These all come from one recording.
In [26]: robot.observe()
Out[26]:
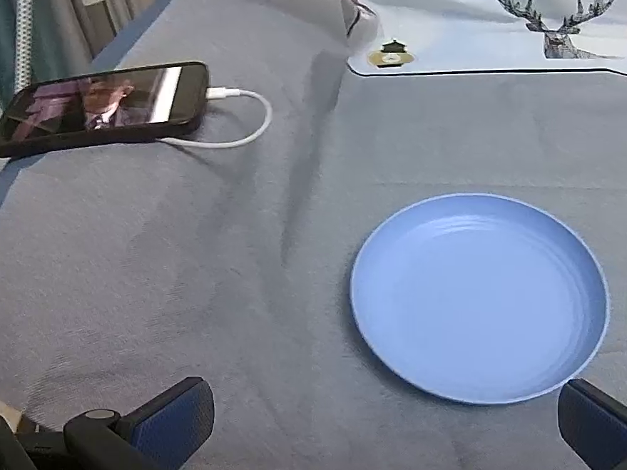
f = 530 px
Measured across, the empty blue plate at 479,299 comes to 0.201 m.
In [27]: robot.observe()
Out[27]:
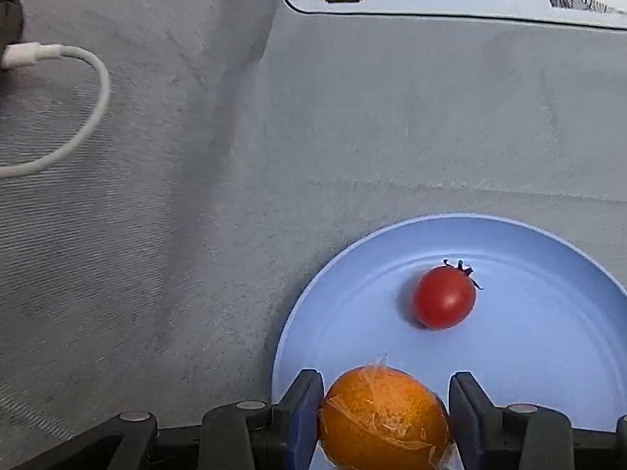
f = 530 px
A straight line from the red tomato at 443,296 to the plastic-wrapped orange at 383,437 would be 0.148 m long.
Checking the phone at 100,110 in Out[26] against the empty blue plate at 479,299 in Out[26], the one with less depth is the phone.
